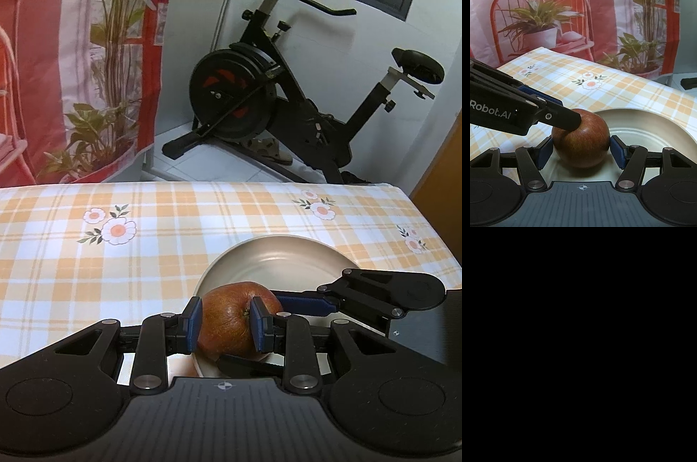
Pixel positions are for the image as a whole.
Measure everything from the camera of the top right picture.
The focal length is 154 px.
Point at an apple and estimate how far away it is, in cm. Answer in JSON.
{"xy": [581, 140], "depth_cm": 12.4}
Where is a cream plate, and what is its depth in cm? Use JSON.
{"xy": [660, 130], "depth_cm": 17.5}
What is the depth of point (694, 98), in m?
0.238
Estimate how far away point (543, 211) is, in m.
0.041
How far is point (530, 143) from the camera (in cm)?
21.3
